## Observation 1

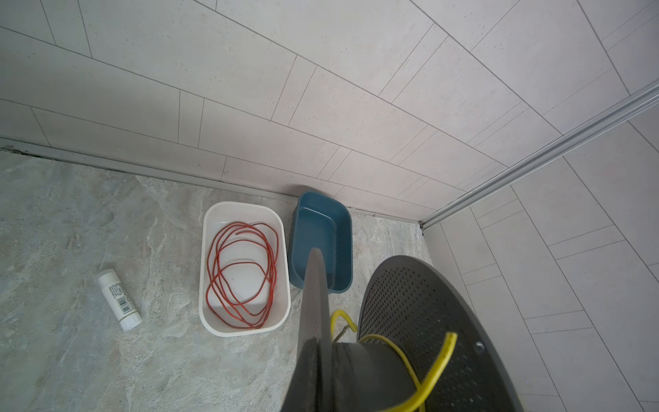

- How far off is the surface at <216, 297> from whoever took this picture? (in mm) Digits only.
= 449
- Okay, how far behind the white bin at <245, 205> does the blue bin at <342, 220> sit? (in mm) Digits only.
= 159
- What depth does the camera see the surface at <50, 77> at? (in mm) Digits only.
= 348
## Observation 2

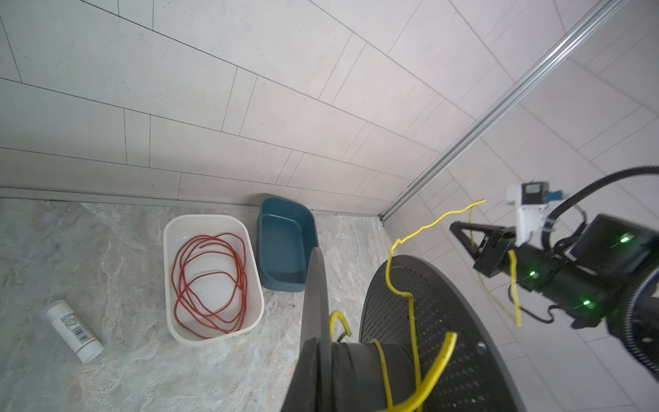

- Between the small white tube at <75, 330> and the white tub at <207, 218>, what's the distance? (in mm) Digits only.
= 256
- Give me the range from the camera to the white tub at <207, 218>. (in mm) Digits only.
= 509
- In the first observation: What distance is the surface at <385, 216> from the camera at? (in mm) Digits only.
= 851
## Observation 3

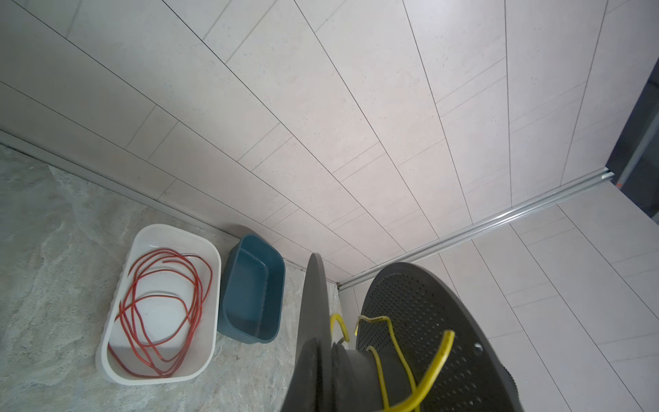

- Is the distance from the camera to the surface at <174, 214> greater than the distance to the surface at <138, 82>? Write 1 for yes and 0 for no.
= 1
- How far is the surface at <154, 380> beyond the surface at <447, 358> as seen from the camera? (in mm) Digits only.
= 230
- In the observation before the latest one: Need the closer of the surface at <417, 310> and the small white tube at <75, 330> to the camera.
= surface at <417, 310>
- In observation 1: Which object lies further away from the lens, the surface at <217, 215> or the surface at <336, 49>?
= surface at <217, 215>
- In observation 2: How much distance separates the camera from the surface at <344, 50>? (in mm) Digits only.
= 443
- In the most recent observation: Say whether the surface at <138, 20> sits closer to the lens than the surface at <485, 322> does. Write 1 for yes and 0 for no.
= 1
